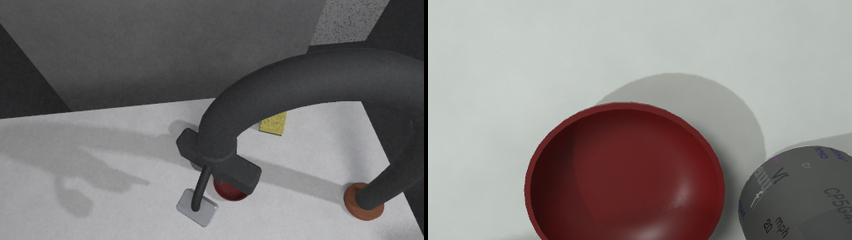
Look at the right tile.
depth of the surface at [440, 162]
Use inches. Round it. Roughly 11 inches from the viewpoint.
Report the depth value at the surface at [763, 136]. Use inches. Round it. Maybe 11 inches.
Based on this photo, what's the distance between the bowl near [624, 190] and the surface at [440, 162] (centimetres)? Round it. 10 centimetres
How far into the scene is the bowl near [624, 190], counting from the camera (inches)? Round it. The camera is 12 inches from the bowl near [624, 190].
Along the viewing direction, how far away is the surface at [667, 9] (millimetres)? Maybe 259 millimetres.
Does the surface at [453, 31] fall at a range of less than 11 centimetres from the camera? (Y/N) N.
